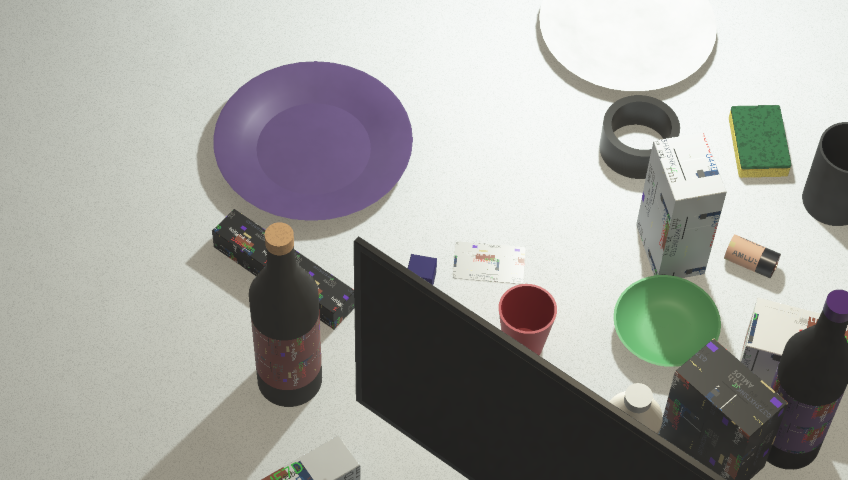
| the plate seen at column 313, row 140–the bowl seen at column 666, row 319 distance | 0.50 m |
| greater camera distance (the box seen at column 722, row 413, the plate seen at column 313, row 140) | The plate |
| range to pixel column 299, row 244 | 2.30 m |
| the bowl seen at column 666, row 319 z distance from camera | 2.25 m |
